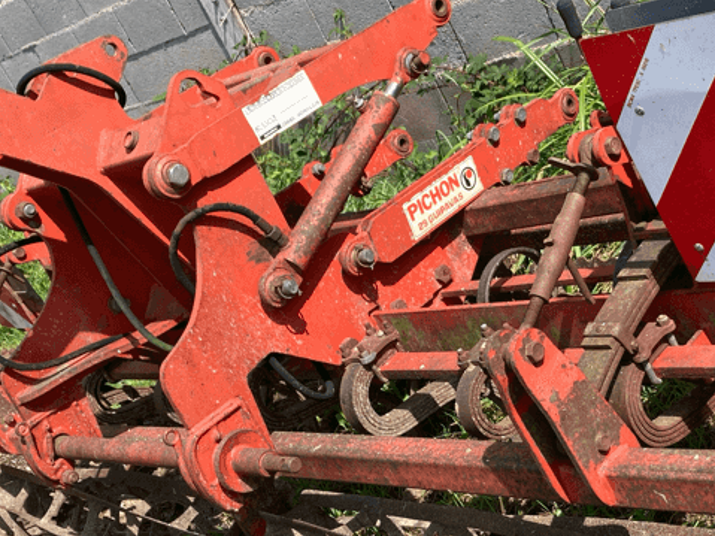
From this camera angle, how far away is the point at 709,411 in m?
2.75

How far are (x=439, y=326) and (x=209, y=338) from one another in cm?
66

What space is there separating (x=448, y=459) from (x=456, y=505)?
2.20 feet

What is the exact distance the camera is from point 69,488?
458cm

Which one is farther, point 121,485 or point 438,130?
point 438,130

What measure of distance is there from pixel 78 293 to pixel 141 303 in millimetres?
258

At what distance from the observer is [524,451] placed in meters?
2.45

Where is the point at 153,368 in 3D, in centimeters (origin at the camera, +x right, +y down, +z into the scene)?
(-74, 37, 414)

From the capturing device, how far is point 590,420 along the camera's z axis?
7.62 ft

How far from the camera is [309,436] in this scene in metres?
3.05

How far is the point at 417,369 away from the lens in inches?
124

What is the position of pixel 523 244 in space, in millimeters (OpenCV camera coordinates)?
(563, -82, 3663)

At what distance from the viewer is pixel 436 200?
3458 mm

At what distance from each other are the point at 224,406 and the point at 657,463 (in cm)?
134

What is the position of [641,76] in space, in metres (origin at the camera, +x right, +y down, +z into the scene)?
(0.65, -0.44, 2.47)

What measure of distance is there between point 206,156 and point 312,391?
0.87 metres

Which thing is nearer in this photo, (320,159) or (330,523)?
(330,523)

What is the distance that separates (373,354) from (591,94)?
2.00m

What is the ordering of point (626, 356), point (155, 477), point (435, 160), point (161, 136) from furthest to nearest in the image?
point (435, 160), point (155, 477), point (161, 136), point (626, 356)

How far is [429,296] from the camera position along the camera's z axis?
11.8 ft

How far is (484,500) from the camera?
358cm

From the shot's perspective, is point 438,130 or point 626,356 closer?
point 626,356

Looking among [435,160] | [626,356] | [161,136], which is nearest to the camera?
[626,356]
